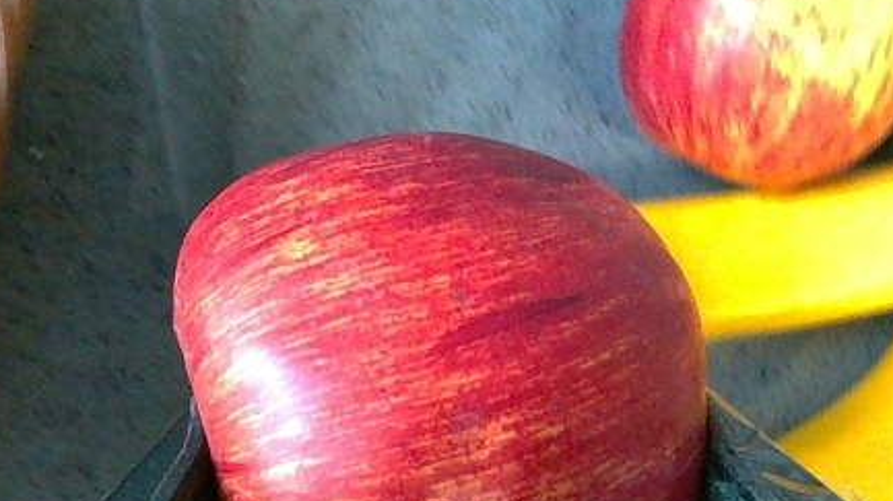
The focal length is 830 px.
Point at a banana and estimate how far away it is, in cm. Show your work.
Position in the image: (881, 238)
Edge pixels: (838, 179), (863, 315)
Size in the image = √((863 - 838)² + (315 - 179)²) = 138 px
Actual size ≈ 3.6 cm
Depth = focal length × actual size / size in the image = 830 × 3.6 / 138 = 21.7 cm
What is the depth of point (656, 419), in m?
0.083
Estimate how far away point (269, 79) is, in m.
0.239
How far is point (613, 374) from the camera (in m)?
0.081
